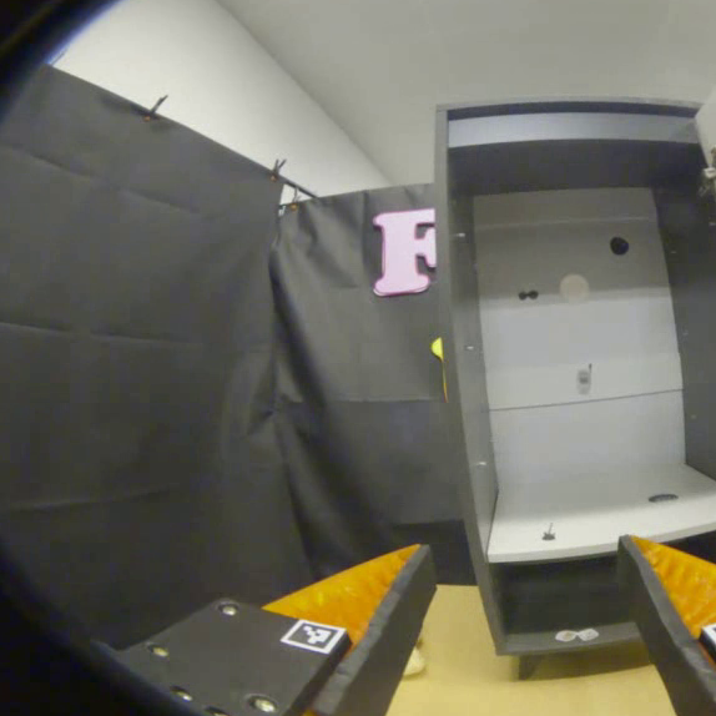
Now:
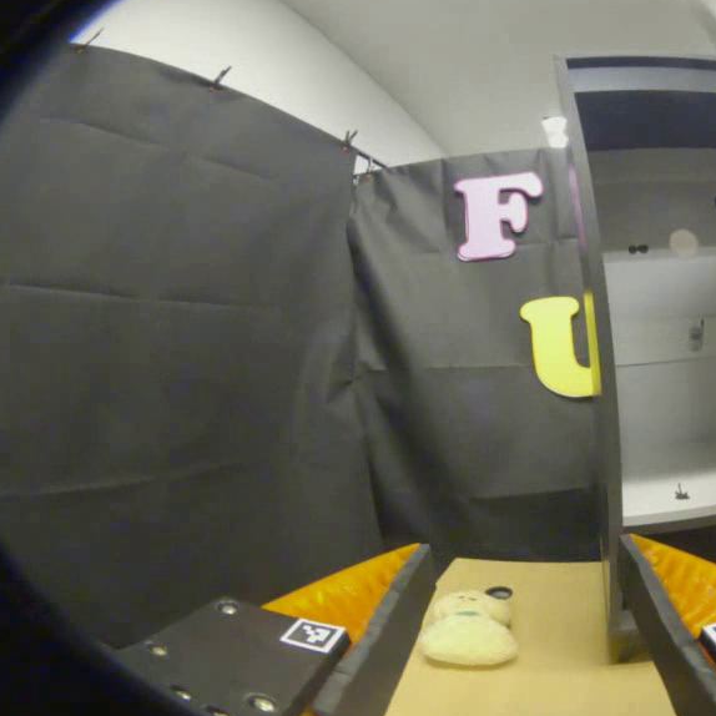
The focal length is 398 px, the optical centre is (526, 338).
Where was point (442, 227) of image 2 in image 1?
[360, 262]
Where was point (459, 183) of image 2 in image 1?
[378, 217]
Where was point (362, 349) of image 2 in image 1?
[281, 382]
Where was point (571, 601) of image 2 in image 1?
[475, 621]
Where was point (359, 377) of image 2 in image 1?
[279, 408]
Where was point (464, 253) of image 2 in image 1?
[380, 288]
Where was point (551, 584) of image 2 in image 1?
[459, 605]
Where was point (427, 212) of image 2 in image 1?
[346, 246]
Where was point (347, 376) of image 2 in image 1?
[267, 407]
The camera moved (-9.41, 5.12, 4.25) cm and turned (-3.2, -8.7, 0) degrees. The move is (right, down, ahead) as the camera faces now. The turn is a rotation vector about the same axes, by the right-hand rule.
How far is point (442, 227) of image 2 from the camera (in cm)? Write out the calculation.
Match in image 1: (360, 262)
Lens distortion: too large to triangulate
Depth by eye ≈ 128.7 cm
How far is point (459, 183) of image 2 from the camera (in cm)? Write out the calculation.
Match in image 1: (378, 217)
Lens distortion: too large to triangulate
Depth by eye ≈ 129.6 cm
